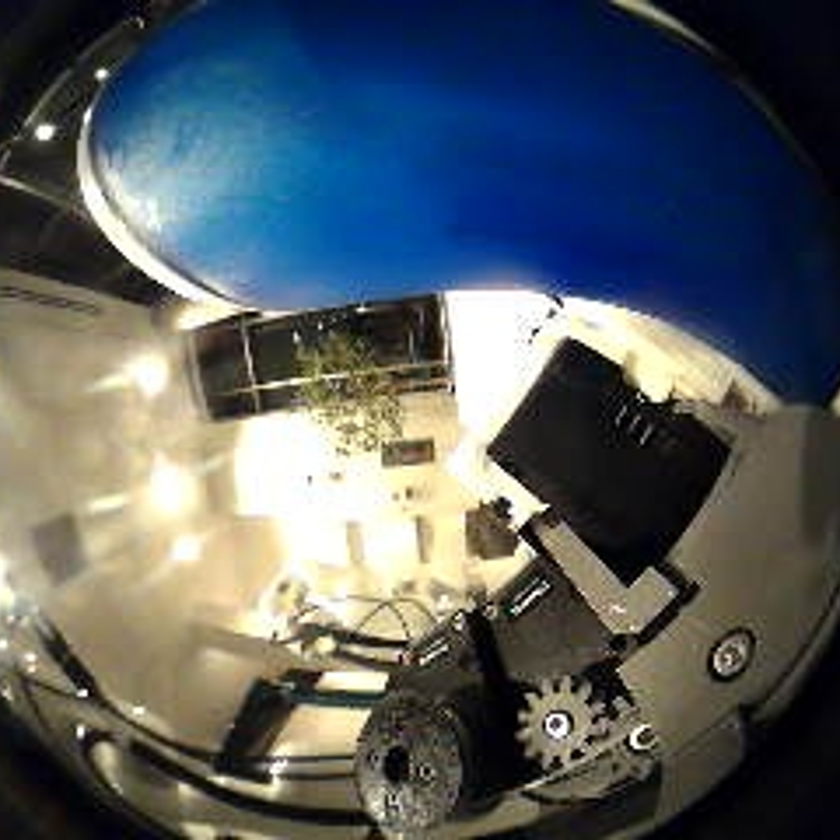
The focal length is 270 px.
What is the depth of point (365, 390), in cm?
249.6
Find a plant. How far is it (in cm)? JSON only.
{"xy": [351, 393], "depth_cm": 247.6}
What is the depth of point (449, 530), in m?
3.349
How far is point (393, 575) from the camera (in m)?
0.524
